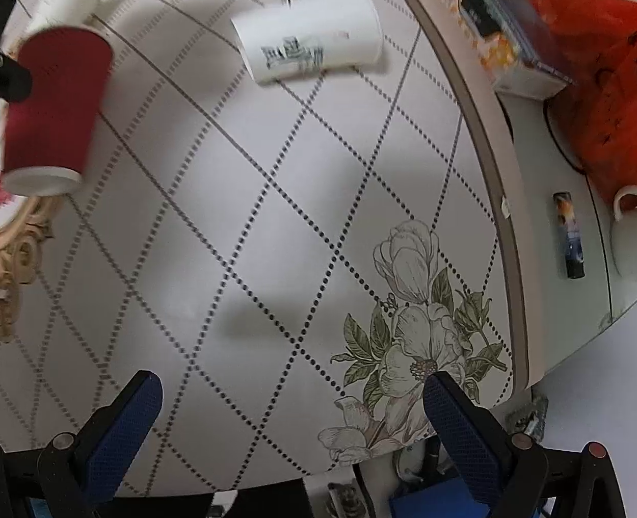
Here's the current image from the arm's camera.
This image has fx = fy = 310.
<question>Please tell me the depth of point 363,254 as seen from the camera. Give it in m.</question>
<answer>0.178 m.</answer>
<question>Please tell me the depth of point 371,483 as seen from the camera. Give it in m.</question>
<answer>0.975 m.</answer>
<question>Please tell me the depth of point 360,474 as seen from the camera. Give it in m.</question>
<answer>0.980 m.</answer>
<question>Please tell me the depth of point 208,392 as seen from the camera. Give it in m.</question>
<answer>0.158 m.</answer>
